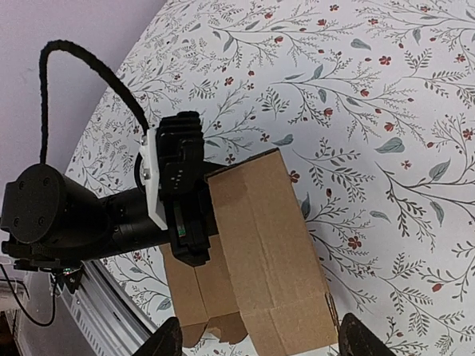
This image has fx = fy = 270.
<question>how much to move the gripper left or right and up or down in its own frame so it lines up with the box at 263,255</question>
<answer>0.4 centimetres to the right / 2.5 centimetres down</answer>
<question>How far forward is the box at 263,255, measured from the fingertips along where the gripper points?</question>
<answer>7.8 centimetres</answer>
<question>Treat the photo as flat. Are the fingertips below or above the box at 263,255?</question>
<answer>below</answer>
